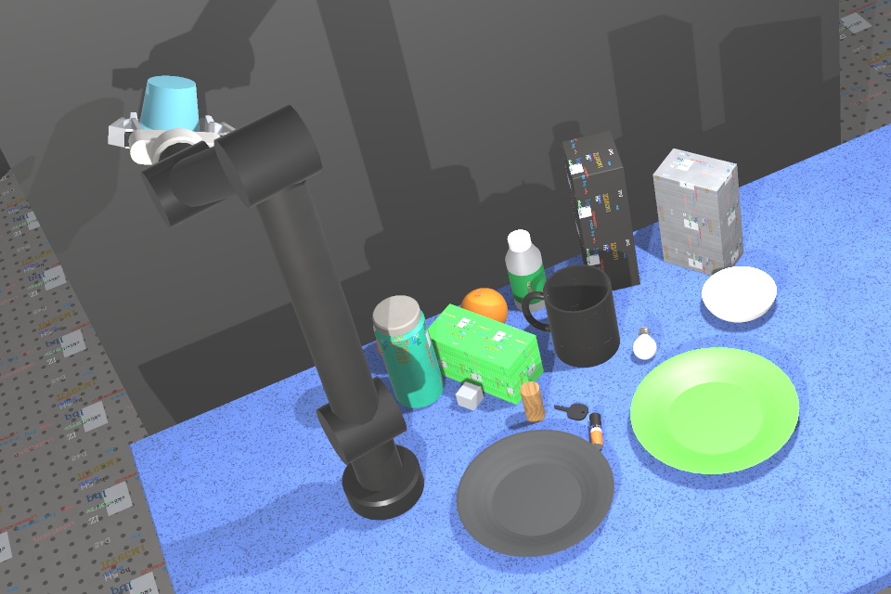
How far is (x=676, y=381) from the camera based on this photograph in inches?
73.32

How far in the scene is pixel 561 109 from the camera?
235.8 centimetres

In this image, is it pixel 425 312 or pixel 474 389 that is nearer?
pixel 474 389

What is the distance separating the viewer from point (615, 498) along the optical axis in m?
1.764

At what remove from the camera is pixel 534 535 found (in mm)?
1744

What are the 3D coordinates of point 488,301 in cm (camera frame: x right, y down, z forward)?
(5.7, 0.6, 196.5)

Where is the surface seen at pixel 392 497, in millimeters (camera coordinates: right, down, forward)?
(-64, 243, 1786)

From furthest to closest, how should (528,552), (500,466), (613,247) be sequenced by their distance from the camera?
(613,247), (500,466), (528,552)

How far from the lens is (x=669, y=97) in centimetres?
242.7

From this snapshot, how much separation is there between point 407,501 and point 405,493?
14 mm

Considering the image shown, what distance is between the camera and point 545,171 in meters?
2.425

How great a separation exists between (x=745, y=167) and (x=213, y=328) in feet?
3.158

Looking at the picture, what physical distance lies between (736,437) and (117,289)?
0.988 m

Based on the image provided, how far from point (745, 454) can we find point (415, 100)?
2.608ft

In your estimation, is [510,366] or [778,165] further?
[778,165]

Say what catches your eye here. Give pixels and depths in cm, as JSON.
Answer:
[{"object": "key", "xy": [574, 411], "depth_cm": 186.9}, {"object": "bowl", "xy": [739, 293], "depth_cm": 195.8}]

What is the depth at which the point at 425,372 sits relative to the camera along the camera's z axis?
188.6cm

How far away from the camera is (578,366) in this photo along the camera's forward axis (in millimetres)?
1924
